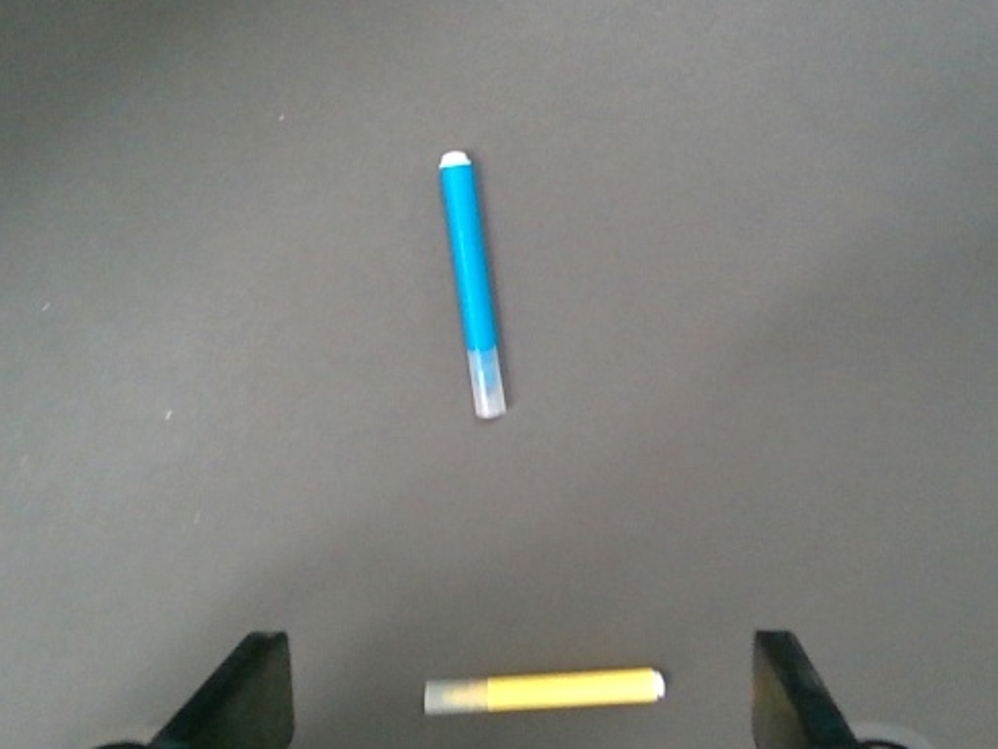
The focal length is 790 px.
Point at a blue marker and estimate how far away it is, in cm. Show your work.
Pixel: (456, 168)
Edge pixels: (453, 151), (493, 417)
Size in the image = √((493 - 453)² + (417 - 151)²) = 269 px
Real size ≈ 13.7 cm
Depth = focal length × real size / size in the image = 790 × 13.7 / 269 = 40.2 cm
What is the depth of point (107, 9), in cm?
38.2
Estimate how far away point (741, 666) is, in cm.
44.7
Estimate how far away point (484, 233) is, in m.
0.40
